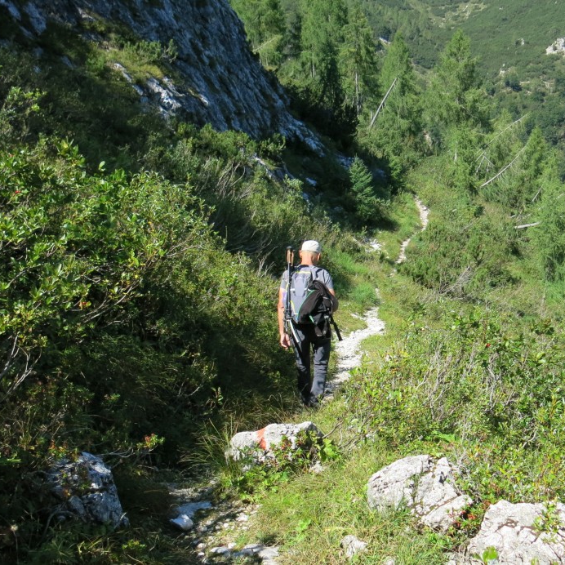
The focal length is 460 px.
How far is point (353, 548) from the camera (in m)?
2.713
